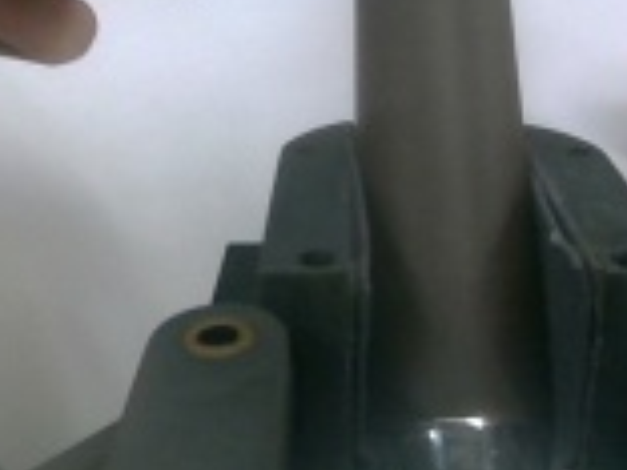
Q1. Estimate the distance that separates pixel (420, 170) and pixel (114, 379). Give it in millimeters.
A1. 201

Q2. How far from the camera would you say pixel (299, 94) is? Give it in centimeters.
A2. 37.1

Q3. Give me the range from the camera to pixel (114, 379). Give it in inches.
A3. 10.4

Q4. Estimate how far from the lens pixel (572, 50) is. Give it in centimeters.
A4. 37.1

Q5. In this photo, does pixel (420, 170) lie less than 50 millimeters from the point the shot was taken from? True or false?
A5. false

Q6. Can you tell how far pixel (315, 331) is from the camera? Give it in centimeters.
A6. 7.3

